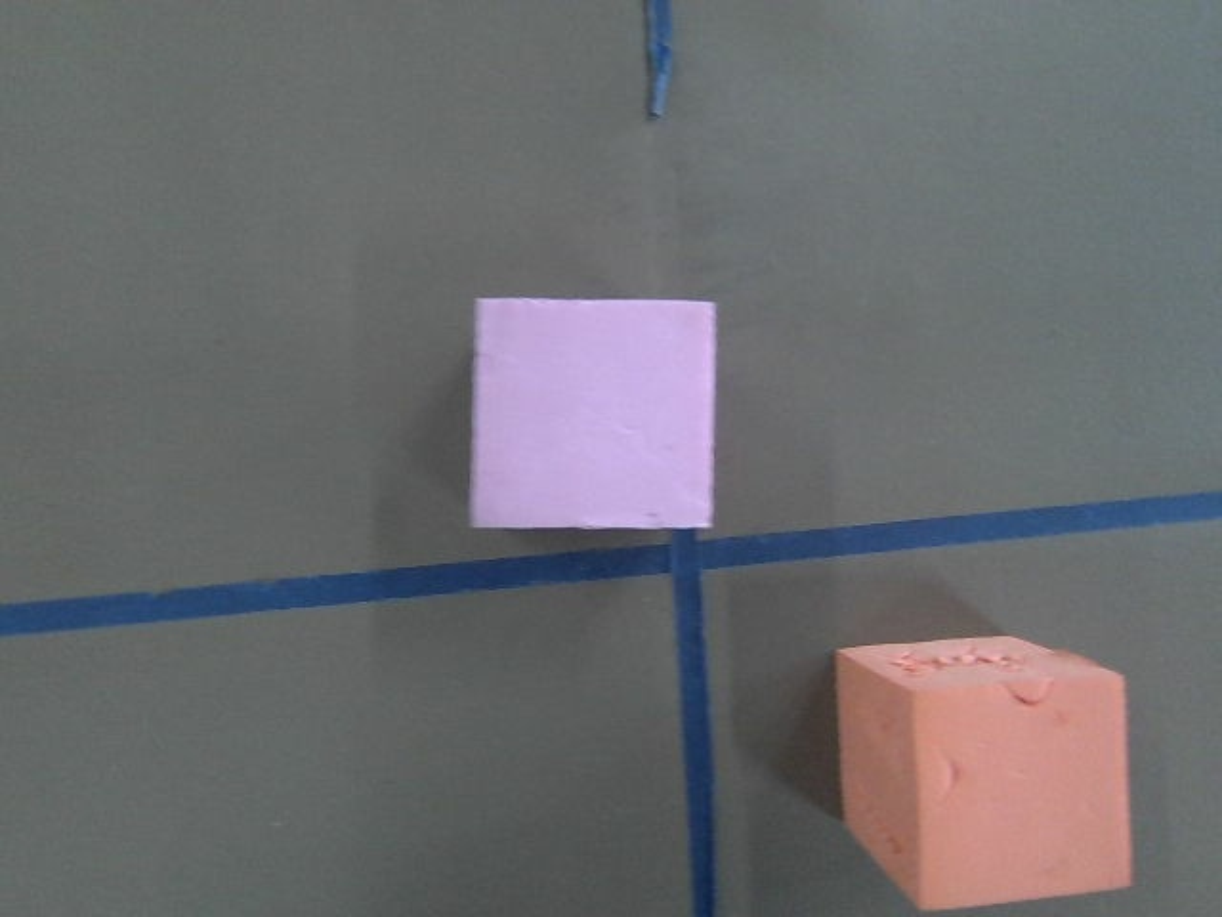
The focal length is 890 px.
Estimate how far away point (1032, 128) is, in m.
0.304
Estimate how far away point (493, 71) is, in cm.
28.5
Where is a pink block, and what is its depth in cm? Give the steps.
Position in the image: (982, 746)
Opposite edges: (842, 779), (1126, 763)
Span in the image = √((1126 - 842)² + (779 - 763)²) = 284 px
Physical span ≈ 8.2 cm
Distance from the camera = focal length × physical span / span in the image = 890 × 8.2 / 284 = 25.7 cm
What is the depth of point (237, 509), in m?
0.276
